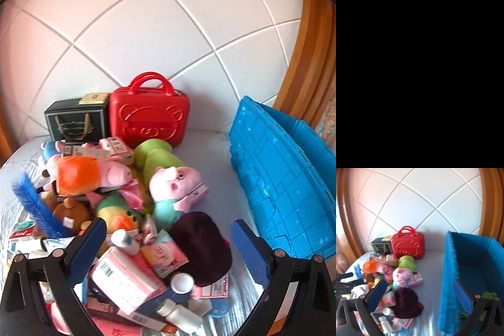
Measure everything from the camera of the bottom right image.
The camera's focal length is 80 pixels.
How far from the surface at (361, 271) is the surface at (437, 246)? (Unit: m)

0.783 metres

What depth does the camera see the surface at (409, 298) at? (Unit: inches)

14.8 inches

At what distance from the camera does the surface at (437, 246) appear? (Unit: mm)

844 millimetres

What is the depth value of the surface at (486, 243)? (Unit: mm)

463 millimetres

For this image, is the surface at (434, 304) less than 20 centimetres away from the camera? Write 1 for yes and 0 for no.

0

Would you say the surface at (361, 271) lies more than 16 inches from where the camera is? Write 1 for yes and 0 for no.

1

